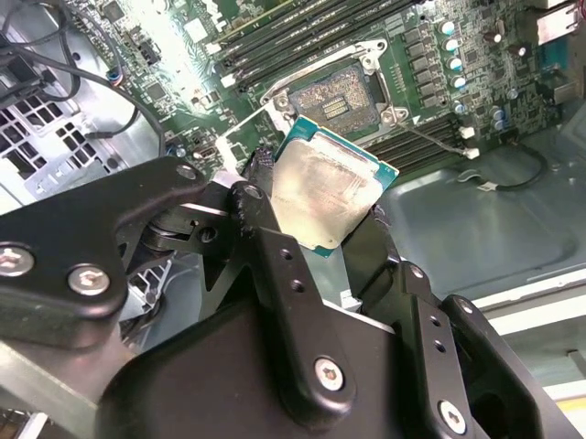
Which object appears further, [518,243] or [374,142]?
[374,142]

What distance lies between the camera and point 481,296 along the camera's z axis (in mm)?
207

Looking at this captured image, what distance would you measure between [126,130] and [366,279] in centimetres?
27.3

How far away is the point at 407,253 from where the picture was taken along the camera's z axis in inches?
10.44

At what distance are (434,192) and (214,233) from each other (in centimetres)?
24.6

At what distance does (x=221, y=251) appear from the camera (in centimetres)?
11.2

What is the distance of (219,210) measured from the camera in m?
0.11

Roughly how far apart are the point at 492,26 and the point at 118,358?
0.989 ft

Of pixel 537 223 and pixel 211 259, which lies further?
pixel 537 223

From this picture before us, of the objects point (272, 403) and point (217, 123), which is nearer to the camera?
point (272, 403)

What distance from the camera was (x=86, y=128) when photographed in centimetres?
31.2

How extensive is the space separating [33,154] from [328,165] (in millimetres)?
236

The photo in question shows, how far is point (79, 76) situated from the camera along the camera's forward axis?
26.8 cm

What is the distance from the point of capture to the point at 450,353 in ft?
0.27

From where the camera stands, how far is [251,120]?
0.30 metres

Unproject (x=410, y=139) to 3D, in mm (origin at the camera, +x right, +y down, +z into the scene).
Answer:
(99, -65, 300)

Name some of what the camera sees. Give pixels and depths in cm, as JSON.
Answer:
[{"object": "cpu", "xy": [325, 187], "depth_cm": 14.1}]

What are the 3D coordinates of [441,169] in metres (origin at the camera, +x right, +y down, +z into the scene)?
(0.132, -0.042, 0.318)
